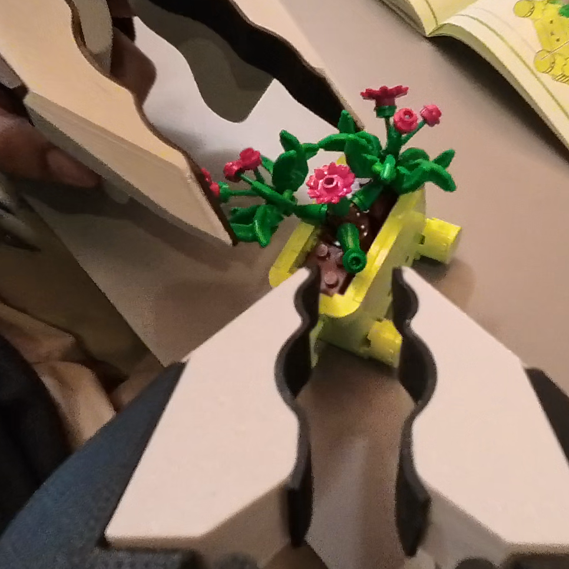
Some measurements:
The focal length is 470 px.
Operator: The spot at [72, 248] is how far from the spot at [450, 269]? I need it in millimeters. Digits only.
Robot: 179
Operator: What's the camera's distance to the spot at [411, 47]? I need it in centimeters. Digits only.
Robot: 25.1
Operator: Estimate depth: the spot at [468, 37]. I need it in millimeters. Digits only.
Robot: 218
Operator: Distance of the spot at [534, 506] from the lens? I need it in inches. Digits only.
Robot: 2.4
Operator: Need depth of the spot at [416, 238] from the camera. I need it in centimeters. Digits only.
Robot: 17.9
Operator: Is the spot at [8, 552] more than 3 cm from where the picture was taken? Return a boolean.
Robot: True
